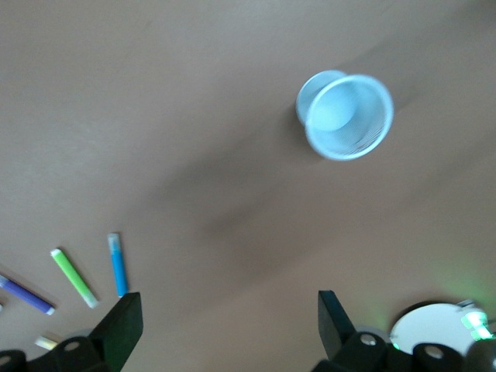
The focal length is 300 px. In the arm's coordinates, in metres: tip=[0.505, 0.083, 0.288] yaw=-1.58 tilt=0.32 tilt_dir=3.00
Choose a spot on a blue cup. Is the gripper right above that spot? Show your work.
Blue cup: at (345, 110)
Going straight down, the gripper lands at: (248, 143)
Offset right in the picture ≈ 0.130 m
Offset up in the picture ≈ 0.049 m
Picture right, in the arm's axes = (cos(yaw), sin(yaw)) = (cos(-1.58), sin(-1.58)) = (-0.009, -1.000)
Picture up, in the arm's axes = (-sin(yaw), cos(yaw)) = (1.000, -0.009)
Move = offset right × picture right + offset up × picture up = 0.130 × (-0.009, -1.000) + 0.049 × (1.000, -0.009) = (0.048, -0.130) m
New position = tip + move = (0.505, 0.083) + (0.048, -0.130) = (0.553, -0.047) m
Distance to move = √(0.048² + (-0.130)²) = 0.139 m
Lined up (within 0.02 m)? 0.139 ≥ 0.02, so no
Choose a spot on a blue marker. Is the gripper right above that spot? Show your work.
Blue marker: at (114, 243)
Going straight down, the gripper lands at: (248, 143)
Offset right in the picture ≈ -0.227 m
Offset up in the picture ≈ -0.170 m
Picture right, in the arm's axes = (cos(yaw), sin(yaw)) = (cos(-1.58), sin(-1.58)) = (-0.009, -1.000)
Picture up, in the arm's axes = (-sin(yaw), cos(yaw)) = (1.000, -0.009)
Move = offset right × picture right + offset up × picture up = -0.227 × (-0.009, -1.000) + (-0.170) × (1.000, -0.009) = (-0.168, 0.229) m
New position = tip + move = (0.505, 0.083) + (-0.168, 0.229) = (0.337, 0.312) m
Distance to move = √((-0.168)² + 0.229²) = 0.284 m
Lined up (within 0.02 m)? 0.284 ≥ 0.02, so no
